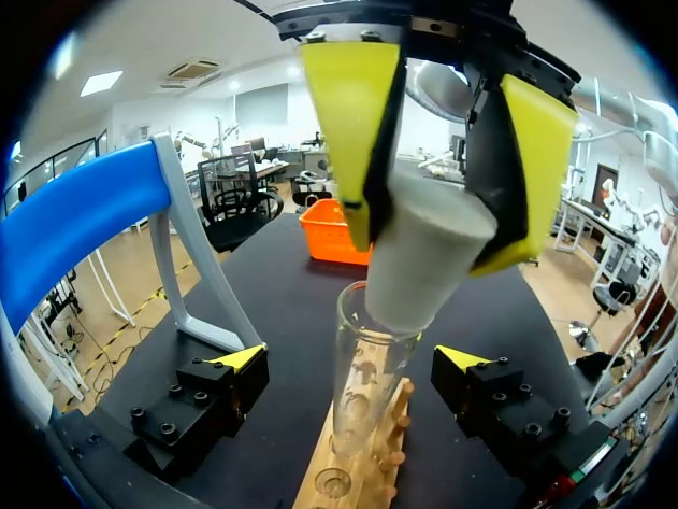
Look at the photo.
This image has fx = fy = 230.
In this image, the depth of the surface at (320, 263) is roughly forty-six centimetres.
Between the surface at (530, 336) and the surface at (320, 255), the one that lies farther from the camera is the surface at (320, 255).
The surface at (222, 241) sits one hundred twenty-five centimetres from the camera.
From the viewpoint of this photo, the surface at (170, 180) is sixteen centimetres away.
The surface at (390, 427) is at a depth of sixteen centimetres.
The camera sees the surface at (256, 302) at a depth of thirty-five centimetres.
